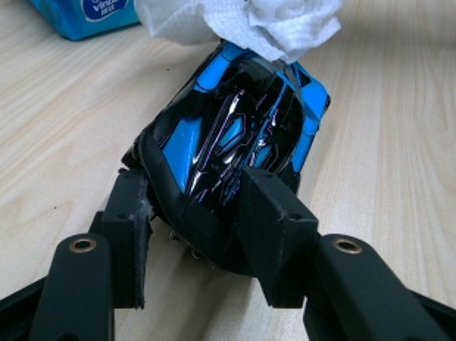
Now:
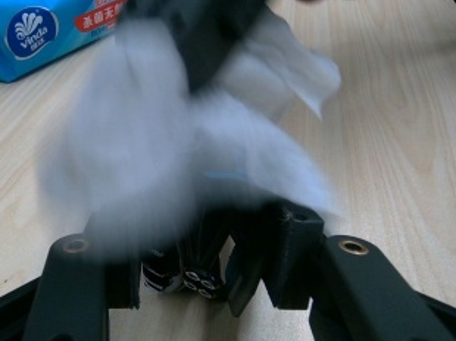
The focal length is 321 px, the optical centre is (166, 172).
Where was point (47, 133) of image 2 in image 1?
[104, 91]
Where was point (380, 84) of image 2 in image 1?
[424, 106]
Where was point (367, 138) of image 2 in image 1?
[401, 152]
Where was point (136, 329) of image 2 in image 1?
[164, 269]
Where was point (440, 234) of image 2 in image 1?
[455, 248]
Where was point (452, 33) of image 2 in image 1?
out of view
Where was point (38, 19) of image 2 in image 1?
out of view
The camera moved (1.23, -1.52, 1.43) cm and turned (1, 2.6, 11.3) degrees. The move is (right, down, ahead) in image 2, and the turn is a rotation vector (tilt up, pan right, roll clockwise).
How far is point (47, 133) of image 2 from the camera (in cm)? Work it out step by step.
Match in image 1: (104, 91)
Lens distortion: small
Corrected for the turn = (104, 91) rotated by (-1, -2.6, -11.3) degrees = (75, 111)
Shift in x = 75 - 47 = 28 px
Pixels from centre = 75 - 166 = -91 px
Depth = (focal length × move right - pixels from centre × move ahead) / shift = (321 × 1.23 - (-91) × 1.43) / 28 = (394.83 - (-130.13)) / 28 = 524.96 / 28 = 18.7 cm
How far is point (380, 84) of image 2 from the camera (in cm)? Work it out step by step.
Match in image 1: (424, 106)
Lens distortion: small
Corrected for the turn = (424, 106) rotated by (-1, -2.6, -11.3) degrees = (383, 68)
Shift in y = 68 - 84 = -16 px
Pixels from centre = 68 - 172 = -104 px
Depth = (focal length × move down - pixels from centre × move ahead) / shift = (321 × (-1.52) - (-104) × 1.43) / (-16) = (-487.92 - (-148.72)) / (-16) = -339.2 / (-16) = 21.2 cm
